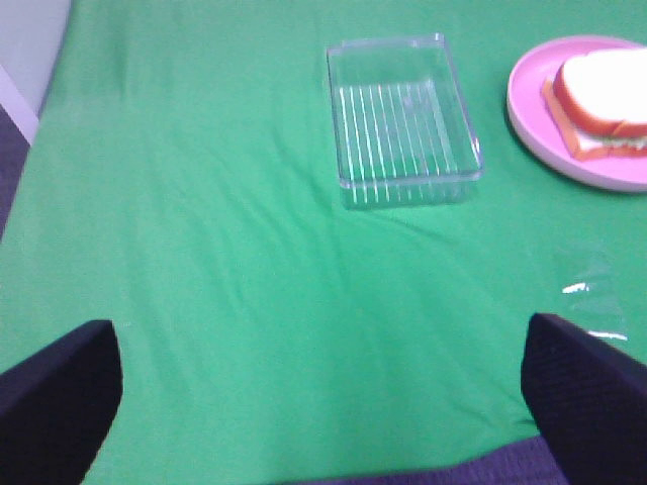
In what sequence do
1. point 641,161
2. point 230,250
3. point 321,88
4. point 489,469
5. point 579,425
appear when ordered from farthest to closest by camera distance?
point 321,88, point 641,161, point 230,250, point 489,469, point 579,425

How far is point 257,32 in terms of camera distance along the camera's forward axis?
0.648 meters

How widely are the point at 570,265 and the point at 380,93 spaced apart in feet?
0.903

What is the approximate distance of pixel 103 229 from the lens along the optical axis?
0.481 metres

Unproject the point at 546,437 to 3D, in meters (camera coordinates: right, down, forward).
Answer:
(0.050, 0.048, 0.113)

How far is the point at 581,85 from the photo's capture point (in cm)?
51.9

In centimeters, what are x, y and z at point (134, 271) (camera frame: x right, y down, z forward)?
(-16.9, 4.6, 45.4)

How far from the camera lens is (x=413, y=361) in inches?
15.77

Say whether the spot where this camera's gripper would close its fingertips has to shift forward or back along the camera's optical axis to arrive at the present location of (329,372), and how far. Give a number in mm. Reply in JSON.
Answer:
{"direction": "forward", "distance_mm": 276}

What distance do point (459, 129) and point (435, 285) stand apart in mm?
167

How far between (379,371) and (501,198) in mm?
214

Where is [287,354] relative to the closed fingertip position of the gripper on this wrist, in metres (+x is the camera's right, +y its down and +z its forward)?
(-0.027, 0.077, 0.286)

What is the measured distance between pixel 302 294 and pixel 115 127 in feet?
0.976

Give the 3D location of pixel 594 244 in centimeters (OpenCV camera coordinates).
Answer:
(24.9, 2.1, 45.9)

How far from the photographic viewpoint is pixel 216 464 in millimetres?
362

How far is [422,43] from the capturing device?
0.570m

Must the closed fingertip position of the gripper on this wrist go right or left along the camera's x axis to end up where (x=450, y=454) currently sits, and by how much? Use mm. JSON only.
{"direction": "right", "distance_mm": 93}

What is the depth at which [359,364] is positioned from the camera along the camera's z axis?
1.313ft

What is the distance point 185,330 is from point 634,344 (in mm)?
366

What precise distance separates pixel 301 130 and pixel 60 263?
0.273 metres

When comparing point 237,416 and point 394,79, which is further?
point 394,79

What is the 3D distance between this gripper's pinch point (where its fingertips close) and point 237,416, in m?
0.291

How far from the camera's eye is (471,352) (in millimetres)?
404

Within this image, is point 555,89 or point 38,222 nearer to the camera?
point 38,222

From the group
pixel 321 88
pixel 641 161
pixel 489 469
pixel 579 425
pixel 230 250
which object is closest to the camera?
pixel 579 425

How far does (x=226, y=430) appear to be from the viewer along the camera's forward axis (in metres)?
0.374

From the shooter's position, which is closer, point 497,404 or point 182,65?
point 497,404
